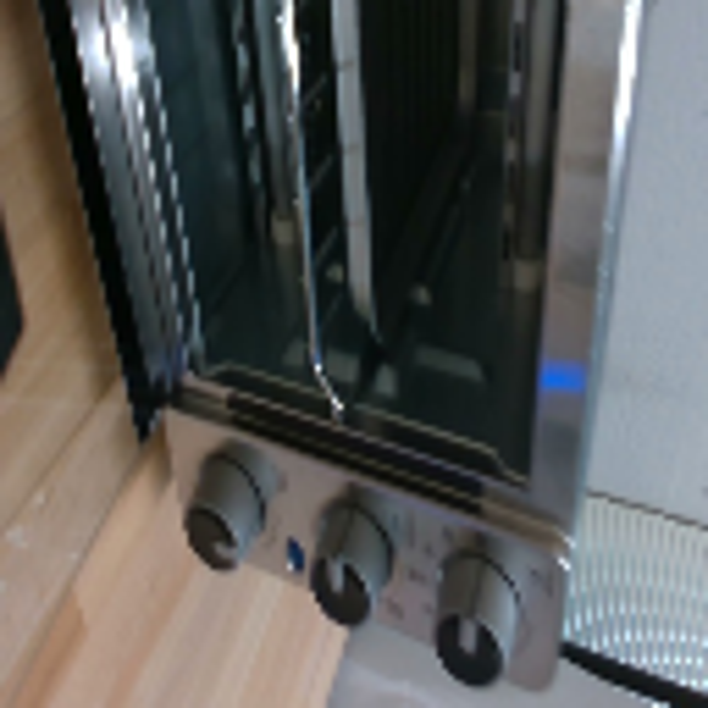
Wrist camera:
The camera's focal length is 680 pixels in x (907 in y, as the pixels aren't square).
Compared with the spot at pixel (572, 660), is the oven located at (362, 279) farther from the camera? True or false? false
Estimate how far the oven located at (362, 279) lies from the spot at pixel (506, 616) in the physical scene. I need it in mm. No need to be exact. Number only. 120
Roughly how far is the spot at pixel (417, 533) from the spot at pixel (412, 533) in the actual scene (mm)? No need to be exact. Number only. 3
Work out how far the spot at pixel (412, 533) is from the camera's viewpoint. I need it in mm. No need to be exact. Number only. 298
